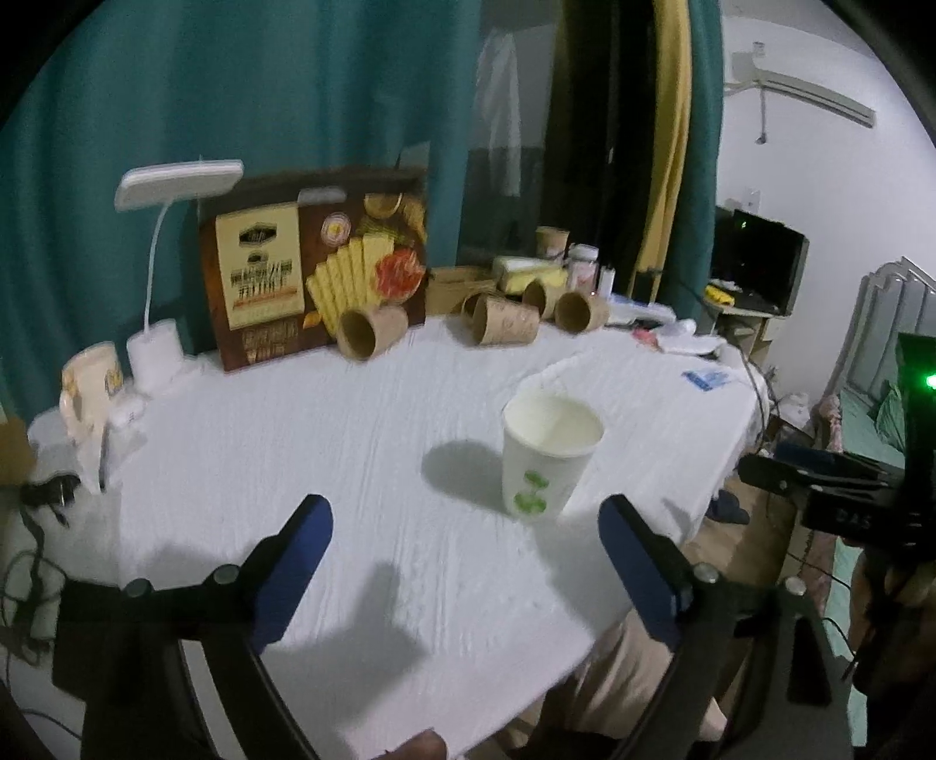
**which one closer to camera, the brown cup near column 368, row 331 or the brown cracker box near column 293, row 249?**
Between the brown cracker box near column 293, row 249 and the brown cup near column 368, row 331, the nearer to the camera turns out to be the brown cracker box.

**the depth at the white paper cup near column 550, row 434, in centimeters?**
In this image, the depth of the white paper cup near column 550, row 434 is roughly 27.4 centimeters.

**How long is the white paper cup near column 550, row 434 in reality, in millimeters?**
Judging from the image, the white paper cup near column 550, row 434 is about 94 millimeters long.

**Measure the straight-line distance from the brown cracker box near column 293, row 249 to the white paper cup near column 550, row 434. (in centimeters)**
A straight line from the brown cracker box near column 293, row 249 to the white paper cup near column 550, row 434 would be 39.0 centimeters long.

